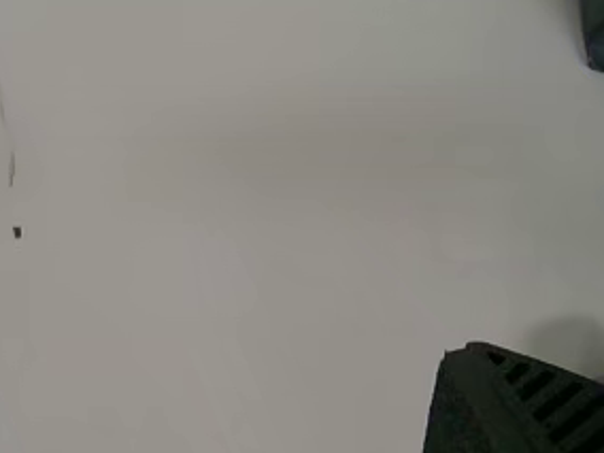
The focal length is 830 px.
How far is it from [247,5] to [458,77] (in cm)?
13.6

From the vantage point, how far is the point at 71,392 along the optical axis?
0.393 m

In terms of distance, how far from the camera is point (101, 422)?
1.284ft

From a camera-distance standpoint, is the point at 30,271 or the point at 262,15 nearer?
the point at 30,271

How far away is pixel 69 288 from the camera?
41.2cm

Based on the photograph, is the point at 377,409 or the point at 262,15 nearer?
the point at 377,409

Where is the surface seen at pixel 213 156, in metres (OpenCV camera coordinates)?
(-0.050, -0.039, 0.464)

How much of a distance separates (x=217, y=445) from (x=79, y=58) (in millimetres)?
228

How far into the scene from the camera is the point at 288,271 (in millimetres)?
451

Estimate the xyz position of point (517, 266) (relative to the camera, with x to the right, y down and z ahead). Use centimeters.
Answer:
(12.1, 2.4, 49.2)

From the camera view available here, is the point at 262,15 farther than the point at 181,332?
Yes

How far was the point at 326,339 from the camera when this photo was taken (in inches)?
17.40

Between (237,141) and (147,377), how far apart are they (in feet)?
0.474

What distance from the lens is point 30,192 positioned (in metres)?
0.426

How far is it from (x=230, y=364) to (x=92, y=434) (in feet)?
0.259

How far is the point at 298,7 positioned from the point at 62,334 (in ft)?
0.813

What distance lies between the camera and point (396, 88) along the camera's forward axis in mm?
516

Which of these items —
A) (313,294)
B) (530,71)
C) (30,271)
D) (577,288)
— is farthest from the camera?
(530,71)

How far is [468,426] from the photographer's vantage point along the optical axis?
10.2cm

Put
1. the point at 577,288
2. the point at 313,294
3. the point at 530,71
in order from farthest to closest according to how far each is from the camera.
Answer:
1. the point at 530,71
2. the point at 577,288
3. the point at 313,294

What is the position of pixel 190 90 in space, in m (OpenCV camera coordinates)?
(-0.064, -0.077, 0.475)

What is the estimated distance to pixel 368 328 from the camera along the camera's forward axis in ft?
1.480

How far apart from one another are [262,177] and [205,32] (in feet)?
0.315
